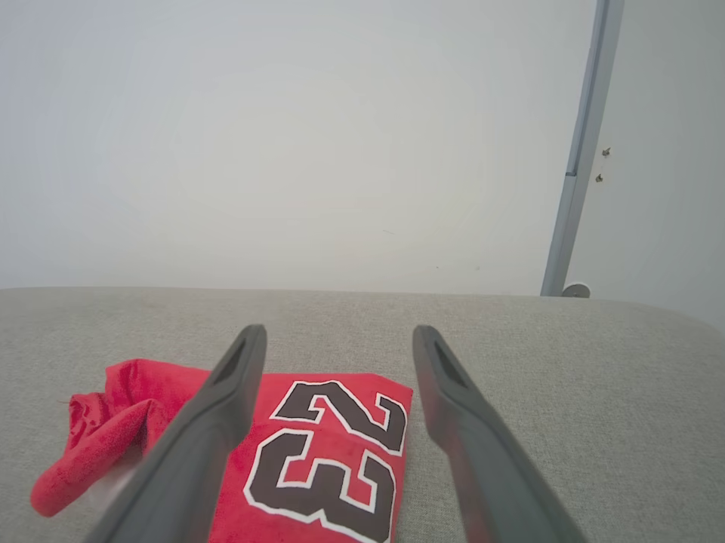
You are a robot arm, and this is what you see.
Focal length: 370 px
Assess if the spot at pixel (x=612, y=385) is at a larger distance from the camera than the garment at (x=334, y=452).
yes
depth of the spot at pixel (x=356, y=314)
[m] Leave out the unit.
0.401
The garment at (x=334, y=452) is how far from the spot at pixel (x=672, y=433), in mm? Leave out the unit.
238
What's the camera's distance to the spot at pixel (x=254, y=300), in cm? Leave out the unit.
44.0
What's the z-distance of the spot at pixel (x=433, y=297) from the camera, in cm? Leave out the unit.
43.5
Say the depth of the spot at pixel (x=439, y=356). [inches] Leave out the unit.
3.7
